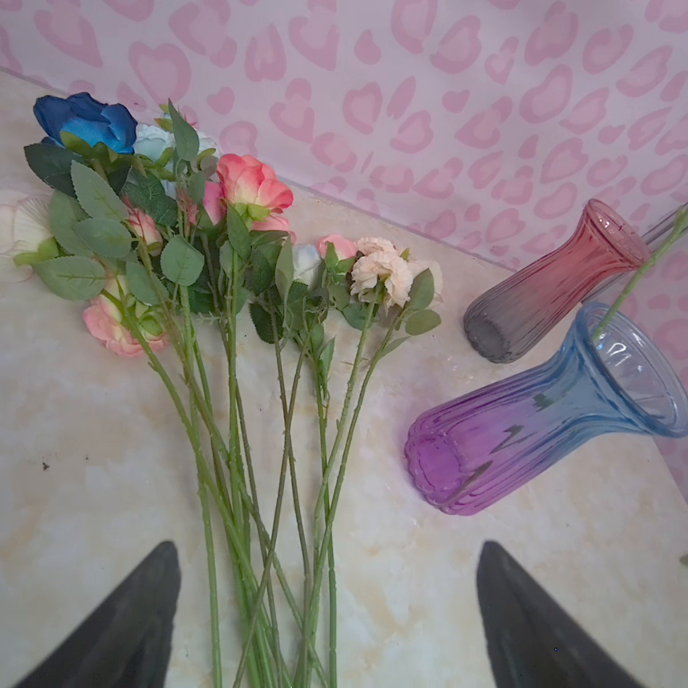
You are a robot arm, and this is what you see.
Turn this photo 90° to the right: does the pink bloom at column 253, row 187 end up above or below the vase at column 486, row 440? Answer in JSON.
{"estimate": "above"}

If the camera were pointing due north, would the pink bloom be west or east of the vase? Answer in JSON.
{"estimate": "west"}

